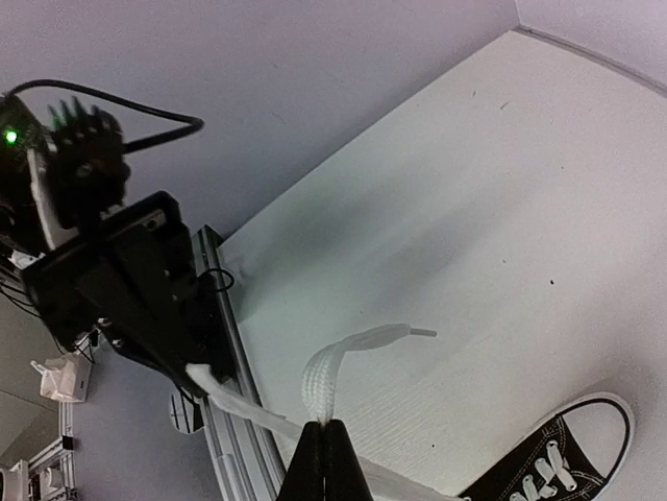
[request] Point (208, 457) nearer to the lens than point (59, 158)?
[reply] no
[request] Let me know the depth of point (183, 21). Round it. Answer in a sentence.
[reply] That's 40 cm.
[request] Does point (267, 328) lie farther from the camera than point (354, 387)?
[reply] yes
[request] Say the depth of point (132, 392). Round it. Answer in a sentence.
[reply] It's 54 cm away.
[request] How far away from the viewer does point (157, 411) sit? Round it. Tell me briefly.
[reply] 48 cm.
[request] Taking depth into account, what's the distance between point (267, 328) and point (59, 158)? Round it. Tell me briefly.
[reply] Around 40 cm.
